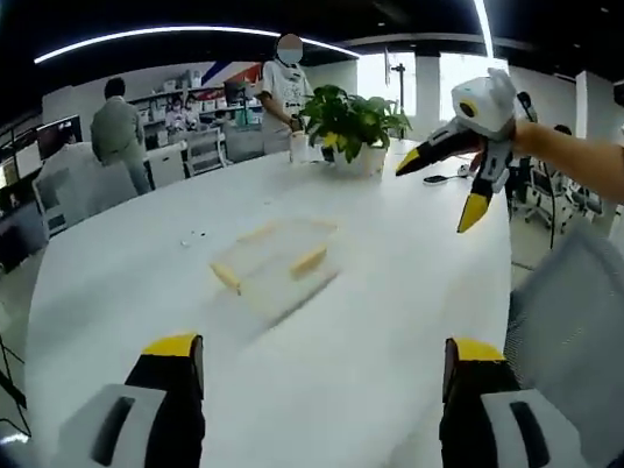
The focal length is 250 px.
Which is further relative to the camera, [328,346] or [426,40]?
[426,40]

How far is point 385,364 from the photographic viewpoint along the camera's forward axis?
9.31 inches

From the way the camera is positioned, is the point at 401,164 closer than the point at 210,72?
Yes

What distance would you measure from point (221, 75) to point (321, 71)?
9.481ft

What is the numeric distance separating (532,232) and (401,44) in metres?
5.182

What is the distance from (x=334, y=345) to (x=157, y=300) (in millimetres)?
284

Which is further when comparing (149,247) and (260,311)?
(149,247)

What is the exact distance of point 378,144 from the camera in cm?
79.6

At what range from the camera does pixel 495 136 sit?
23.6 centimetres

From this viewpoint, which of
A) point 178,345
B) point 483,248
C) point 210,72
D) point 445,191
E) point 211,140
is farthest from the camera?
point 210,72

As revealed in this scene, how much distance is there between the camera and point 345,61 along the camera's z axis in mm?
5598

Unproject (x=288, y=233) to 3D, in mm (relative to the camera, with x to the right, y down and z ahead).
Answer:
(-35, -1, 362)

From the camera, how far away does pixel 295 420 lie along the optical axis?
0.186 m

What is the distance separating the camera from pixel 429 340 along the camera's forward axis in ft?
0.841

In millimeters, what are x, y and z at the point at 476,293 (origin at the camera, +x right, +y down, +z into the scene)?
(253, 95, 312)

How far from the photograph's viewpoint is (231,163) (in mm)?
2793

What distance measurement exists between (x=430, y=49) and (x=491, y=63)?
1.493m

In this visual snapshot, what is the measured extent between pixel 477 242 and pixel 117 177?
1595 mm

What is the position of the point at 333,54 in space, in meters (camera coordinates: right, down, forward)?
(0.527, -4.899, 5.414)

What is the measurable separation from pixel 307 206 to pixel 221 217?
226 millimetres

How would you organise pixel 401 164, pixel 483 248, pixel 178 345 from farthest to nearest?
pixel 483 248, pixel 401 164, pixel 178 345

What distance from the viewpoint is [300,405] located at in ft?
0.659

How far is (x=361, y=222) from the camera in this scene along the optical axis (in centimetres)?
54.1
